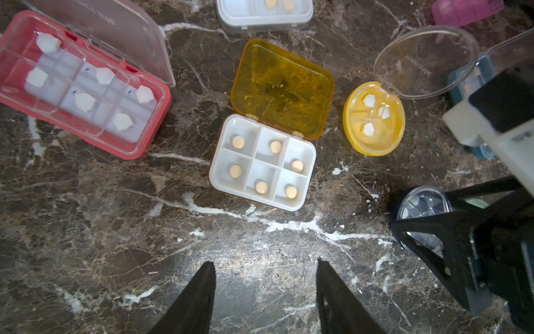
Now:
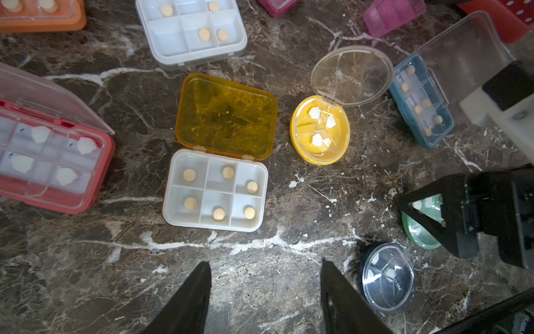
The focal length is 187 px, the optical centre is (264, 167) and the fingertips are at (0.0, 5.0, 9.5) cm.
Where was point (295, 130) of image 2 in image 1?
[349, 115]
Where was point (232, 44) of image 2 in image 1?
[297, 15]
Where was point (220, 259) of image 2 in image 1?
[255, 234]
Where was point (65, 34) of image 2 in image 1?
out of view
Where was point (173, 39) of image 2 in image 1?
[240, 1]
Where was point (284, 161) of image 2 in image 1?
[331, 146]
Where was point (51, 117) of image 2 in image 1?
[117, 60]
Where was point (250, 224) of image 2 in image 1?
[291, 203]
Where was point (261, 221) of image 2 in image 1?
[303, 202]
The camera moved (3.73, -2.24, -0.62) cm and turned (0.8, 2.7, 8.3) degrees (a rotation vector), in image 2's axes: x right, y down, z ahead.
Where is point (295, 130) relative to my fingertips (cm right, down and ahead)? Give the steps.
In image 1: (349, 115)
Lens distortion: small
Without the rotation = (349, 115) rotated by (-0.8, -2.7, -8.3) degrees = (330, 108)
Parallax in x = 330 - 295 = 35 px
Pixels from centre = 330 - 264 = 66 px
Depth = (focal length · move right - pixels from centre · move ahead) / parallax = (187 · 3.73 - 66 · (-0.62)) / 35 = (697.51 - (-40.92)) / 35 = 738.43 / 35 = 21.1 cm
Right of the camera ≈ 3.5 cm
Down from the camera ≈ -3.9 cm
From the fingertips = (right, down, depth) - fingertips = (3.5, -3.9, 21.1) - (0.0, 5.0, 9.5) = (3.5, -8.9, 11.6) cm
Is that point where the fingertips would close? no
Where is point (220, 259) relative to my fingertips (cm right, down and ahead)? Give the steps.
In image 1: (255, 234)
Lens distortion: small
Without the rotation = (255, 234) rotated by (-0.8, -2.7, -8.3) degrees = (256, 238)
Parallax in x = 256 - 220 = 36 px
Pixels from centre = 256 - 264 = -8 px
Depth = (focal length · move right - pixels from centre · move ahead) / parallax = (187 · 3.73 - (-8) · (-0.62)) / 36 = (697.51 - 4.96) / 36 = 692.55 / 36 = 19.2 cm
Right of the camera ≈ -4.5 cm
Down from the camera ≈ 8.9 cm
From the fingertips = (right, down, depth) - fingertips = (-4.5, 8.9, 19.2) - (0.0, 5.0, 9.5) = (-4.5, 3.9, 9.7) cm
Is that point where the fingertips would close? no
